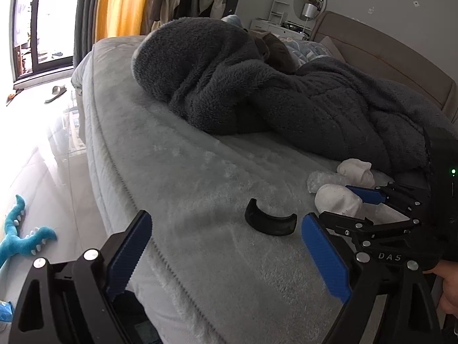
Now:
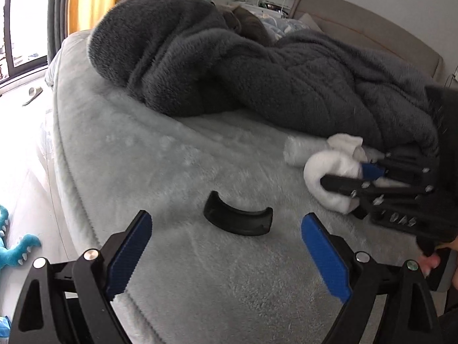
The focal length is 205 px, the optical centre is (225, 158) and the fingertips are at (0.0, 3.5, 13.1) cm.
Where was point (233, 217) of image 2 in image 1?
[265, 220]
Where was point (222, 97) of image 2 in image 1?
[253, 120]
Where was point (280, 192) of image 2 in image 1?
[300, 205]
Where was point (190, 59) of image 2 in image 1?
[233, 87]
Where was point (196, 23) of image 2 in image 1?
[235, 51]
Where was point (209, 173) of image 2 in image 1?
[245, 185]
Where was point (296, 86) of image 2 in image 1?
[318, 114]
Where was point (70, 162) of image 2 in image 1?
[117, 165]
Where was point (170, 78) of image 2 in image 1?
[214, 101]
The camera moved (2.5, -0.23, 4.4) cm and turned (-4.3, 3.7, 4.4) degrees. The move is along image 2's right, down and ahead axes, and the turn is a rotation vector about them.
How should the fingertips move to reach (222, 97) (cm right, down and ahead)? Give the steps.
In image 1: (253, 120)
Lens distortion: too large to triangulate
Depth by eye ≈ 28.2 cm
Right of the camera ≈ -0.6 cm
Down from the camera ≈ -8.6 cm
From the fingertips = (right, down, depth) − fingertips = (-0.6, -8.6, 28.2) − (0.0, 3.5, 13.1) = (-0.6, -12.1, 15.1) cm
Would the fingertips close on that exact spot? no
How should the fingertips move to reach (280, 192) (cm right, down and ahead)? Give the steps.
In image 1: (300, 205)
Lens distortion: too large to triangulate
Depth by eye ≈ 19.8 cm
Right of the camera ≈ 5.5 cm
Down from the camera ≈ 3.5 cm
From the fingertips = (right, down, depth) − fingertips = (5.5, 3.5, 19.8) − (0.0, 3.5, 13.1) = (5.5, 0.0, 6.7) cm
Would the fingertips close on that exact spot? no
